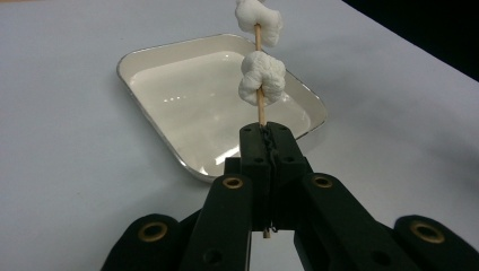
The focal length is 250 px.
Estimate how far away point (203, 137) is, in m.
0.198
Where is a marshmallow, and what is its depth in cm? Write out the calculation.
Position in the image: (263, 70)
Opposite edges: (244, 76), (283, 81)
Span in pixels = sqrt((283 - 244)^2 + (81 - 76)^2) = 39 px
Physical span ≈ 1.6 cm
Distance from the camera = focal length * physical span / span in pixels = 250 * 1.6 / 39 = 10.3 cm
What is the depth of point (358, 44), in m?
0.380
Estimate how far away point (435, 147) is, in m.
0.262
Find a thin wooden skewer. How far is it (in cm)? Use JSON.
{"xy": [260, 95], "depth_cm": 10.2}
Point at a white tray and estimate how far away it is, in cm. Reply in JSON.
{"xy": [180, 76], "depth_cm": 23.8}
